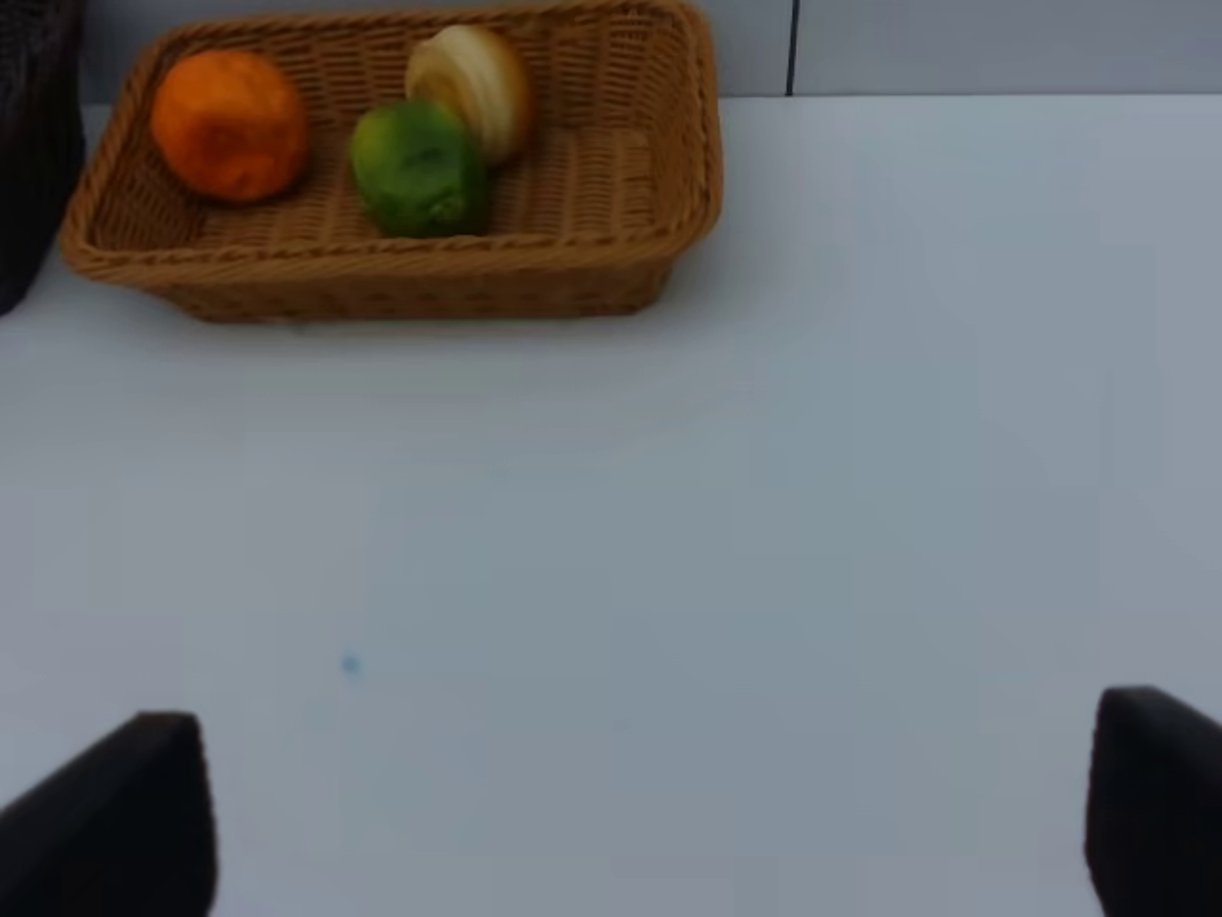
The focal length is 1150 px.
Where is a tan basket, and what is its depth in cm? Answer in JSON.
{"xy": [613, 191], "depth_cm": 60.7}
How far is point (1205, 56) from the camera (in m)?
0.625
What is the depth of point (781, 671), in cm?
43.4
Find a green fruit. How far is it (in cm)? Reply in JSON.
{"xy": [417, 163], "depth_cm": 53.4}
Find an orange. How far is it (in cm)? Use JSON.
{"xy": [231, 125], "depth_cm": 55.6}
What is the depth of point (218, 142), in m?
0.560
